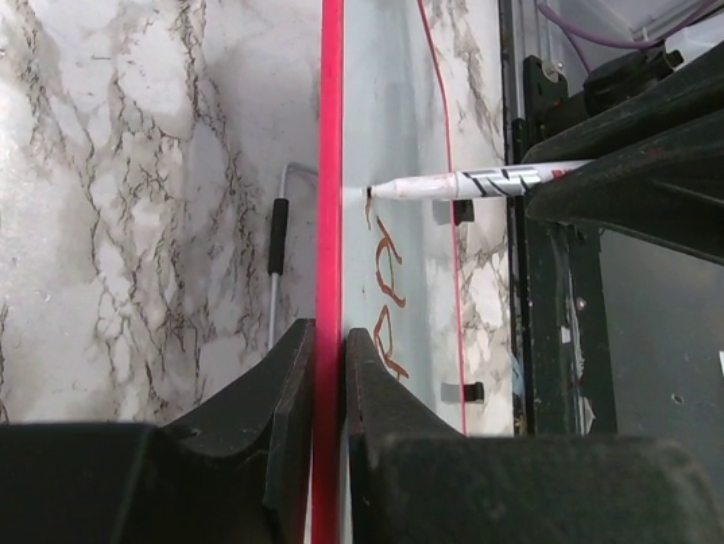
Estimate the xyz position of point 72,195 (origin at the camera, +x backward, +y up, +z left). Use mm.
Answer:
(-284, 42, 159)

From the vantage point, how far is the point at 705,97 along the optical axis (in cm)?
16.0

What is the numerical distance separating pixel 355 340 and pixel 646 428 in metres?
0.549

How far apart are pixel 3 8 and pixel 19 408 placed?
0.219 metres

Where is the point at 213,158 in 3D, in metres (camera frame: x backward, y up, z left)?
(-0.341, 0.074, 0.096)

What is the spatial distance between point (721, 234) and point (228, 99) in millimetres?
297

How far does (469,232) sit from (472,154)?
3.28 inches

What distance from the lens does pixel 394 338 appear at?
0.205 metres

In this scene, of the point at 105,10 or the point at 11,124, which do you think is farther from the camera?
the point at 105,10

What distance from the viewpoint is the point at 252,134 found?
362mm

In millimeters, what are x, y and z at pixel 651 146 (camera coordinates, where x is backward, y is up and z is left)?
(-162, 38, -89)

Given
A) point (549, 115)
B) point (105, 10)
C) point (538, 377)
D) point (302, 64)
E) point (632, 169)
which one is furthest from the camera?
point (549, 115)

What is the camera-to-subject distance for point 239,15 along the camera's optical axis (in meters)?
0.382

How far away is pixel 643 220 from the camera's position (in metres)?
0.187

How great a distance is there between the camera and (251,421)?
8.0 cm

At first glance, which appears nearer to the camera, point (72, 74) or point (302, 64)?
point (72, 74)

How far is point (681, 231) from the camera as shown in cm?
18.7

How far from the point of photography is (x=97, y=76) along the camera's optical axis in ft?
1.013

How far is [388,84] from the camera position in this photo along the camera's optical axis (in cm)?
23.8

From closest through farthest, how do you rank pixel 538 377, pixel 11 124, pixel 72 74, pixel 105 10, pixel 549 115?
pixel 11 124, pixel 72 74, pixel 105 10, pixel 538 377, pixel 549 115

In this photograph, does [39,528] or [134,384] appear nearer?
[39,528]

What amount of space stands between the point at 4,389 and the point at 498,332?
14.33 inches

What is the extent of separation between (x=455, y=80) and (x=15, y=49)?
0.373 metres
